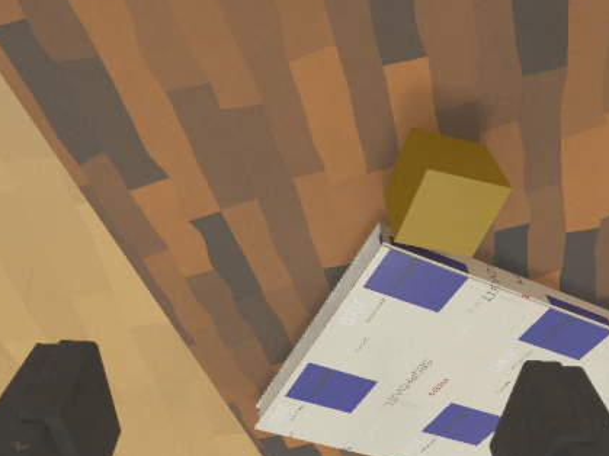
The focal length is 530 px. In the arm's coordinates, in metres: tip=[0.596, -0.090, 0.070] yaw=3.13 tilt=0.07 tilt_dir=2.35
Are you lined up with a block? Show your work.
Block: at (444, 193)
Spot straight below the gripper: (300, 136)
Offset right in the image: about 0.044 m
Offset up in the image: about -0.003 m
Image right, in the arm's axes = (cos(yaw), sin(yaw)) = (cos(3.13), sin(3.13)) = (-1.000, 0.012)
Image up, in the arm's axes = (-sin(yaw), cos(yaw)) = (-0.012, -1.000)
Move = offset right * image right + offset up * image up = 0.044 * (-1.000, 0.012) + (-0.003) * (-0.012, -1.000) = (-0.044, 0.004) m
New position = tip + move = (0.596, -0.090) + (-0.044, 0.004) = (0.552, -0.086) m
Distance to move = sqrt((-0.044)^2 + 0.004^2) = 0.044 m
Lined up (within 0.02 m)? 0.044 >= 0.02, so no
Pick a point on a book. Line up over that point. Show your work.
Book: at (457, 359)
Spot straight below the gripper: (300, 136)
Offset right in the image: about 0.074 m
Offset up in the image: about -0.100 m
Image right, in the arm's axes = (cos(yaw), sin(yaw)) = (cos(3.13), sin(3.13)) = (-1.000, 0.012)
Image up, in the arm's axes = (-sin(yaw), cos(yaw)) = (-0.012, -1.000)
Move = offset right * image right + offset up * image up = 0.074 * (-1.000, 0.012) + (-0.100) * (-0.012, -1.000) = (-0.073, 0.101) m
New position = tip + move = (0.596, -0.090) + (-0.073, 0.101) = (0.523, 0.011) m
Distance to move = sqrt((-0.073)^2 + 0.101^2) = 0.125 m
Already lined up (within 0.02 m)? 0.125 >= 0.02, so no
